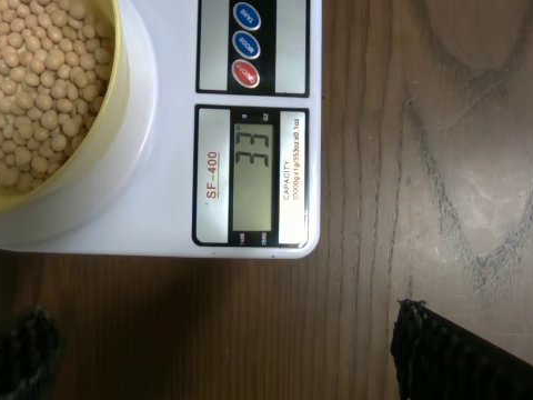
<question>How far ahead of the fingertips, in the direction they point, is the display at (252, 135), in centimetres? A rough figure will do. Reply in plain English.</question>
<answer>Moving straight along its axis, the tool tip reaches the level of the display at (252, 135) after 10 centimetres.</answer>
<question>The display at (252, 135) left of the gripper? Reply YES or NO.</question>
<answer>NO</answer>
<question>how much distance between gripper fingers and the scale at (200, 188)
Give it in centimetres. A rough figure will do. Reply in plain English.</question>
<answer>The scale at (200, 188) is located 9 centimetres from the end effector's fingertips.</answer>
